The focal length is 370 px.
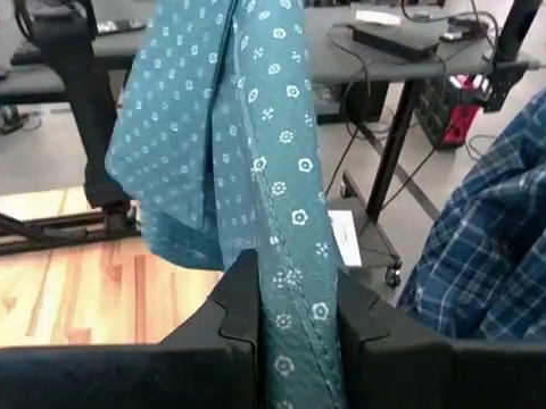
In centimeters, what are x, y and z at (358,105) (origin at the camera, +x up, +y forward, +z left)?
(64.4, 242.6, -54.8)

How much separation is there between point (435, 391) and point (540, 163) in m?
0.425

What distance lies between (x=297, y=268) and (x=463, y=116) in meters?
2.394

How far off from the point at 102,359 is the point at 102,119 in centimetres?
60.8

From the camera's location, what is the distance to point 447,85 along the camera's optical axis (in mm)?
2162

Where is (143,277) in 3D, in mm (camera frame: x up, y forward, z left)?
(-135, 660, 238)

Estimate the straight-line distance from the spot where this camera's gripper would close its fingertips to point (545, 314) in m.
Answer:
0.387

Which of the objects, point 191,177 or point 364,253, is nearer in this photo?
point 191,177

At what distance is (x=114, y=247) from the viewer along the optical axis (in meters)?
0.710

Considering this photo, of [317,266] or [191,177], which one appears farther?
[191,177]

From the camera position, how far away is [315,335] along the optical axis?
0.072 m

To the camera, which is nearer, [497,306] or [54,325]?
[497,306]

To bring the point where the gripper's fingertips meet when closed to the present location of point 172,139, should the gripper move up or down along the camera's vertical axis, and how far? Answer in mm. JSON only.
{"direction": "up", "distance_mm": 43}

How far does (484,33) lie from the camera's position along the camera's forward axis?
0.931 metres

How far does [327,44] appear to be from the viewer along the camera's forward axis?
35.32 inches

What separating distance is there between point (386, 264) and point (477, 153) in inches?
49.11

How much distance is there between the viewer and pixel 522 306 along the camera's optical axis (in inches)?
15.74

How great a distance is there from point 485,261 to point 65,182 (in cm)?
212.4

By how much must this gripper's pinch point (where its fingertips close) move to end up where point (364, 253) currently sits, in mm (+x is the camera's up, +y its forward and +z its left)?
(-182, 1417, -365)

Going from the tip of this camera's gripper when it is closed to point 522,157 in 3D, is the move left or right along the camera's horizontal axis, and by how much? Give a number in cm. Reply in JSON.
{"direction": "right", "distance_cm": 25.7}

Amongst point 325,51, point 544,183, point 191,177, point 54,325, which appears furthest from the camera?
point 325,51

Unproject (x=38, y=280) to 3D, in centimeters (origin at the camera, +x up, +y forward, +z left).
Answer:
(-14.0, 64.8, 43.6)

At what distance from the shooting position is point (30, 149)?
2217mm

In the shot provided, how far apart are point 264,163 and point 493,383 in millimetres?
59

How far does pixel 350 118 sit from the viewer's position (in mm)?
2450

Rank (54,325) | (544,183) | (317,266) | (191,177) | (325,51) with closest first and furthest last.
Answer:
(317,266)
(191,177)
(544,183)
(54,325)
(325,51)

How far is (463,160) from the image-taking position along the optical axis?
225.9 centimetres
